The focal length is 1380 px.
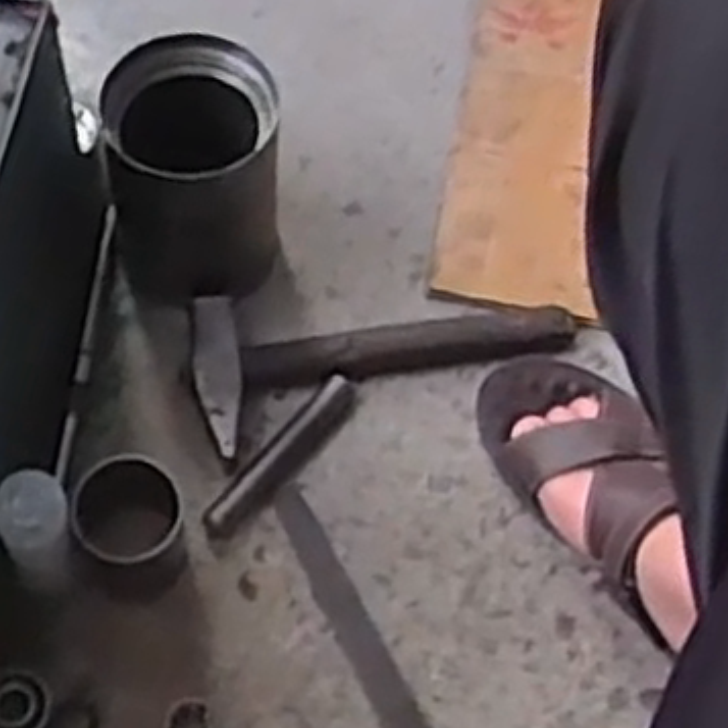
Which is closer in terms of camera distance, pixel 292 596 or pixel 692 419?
pixel 692 419

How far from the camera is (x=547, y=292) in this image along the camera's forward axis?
1.032 meters

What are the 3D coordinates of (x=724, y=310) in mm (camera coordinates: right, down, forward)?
(140, -21, 550)

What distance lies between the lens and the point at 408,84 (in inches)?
44.36

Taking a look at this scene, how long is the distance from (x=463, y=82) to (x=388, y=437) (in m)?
0.314

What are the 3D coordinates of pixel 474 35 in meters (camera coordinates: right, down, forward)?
(0.089, -0.266, 1.117)

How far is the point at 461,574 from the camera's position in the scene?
37.01 inches

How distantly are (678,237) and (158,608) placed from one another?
0.495 m

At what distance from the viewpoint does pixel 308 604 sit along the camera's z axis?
3.022ft

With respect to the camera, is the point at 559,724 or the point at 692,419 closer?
the point at 692,419

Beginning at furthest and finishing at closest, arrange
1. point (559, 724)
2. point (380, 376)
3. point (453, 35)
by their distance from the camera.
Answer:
point (453, 35) > point (380, 376) > point (559, 724)

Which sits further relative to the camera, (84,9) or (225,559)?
(84,9)

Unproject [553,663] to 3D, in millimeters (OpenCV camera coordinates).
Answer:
(121, 193, 916)

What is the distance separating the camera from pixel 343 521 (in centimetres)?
94.9

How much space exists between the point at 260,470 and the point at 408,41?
0.408 m

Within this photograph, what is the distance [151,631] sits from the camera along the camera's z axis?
907mm

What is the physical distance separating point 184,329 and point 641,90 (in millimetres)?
517

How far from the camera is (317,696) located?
2.923 feet

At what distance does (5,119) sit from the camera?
0.778 m

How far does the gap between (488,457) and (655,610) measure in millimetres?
163

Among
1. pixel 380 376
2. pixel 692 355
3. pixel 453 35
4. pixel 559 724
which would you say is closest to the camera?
pixel 692 355

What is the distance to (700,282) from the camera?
55.3 cm

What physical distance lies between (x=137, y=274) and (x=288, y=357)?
14.0 cm
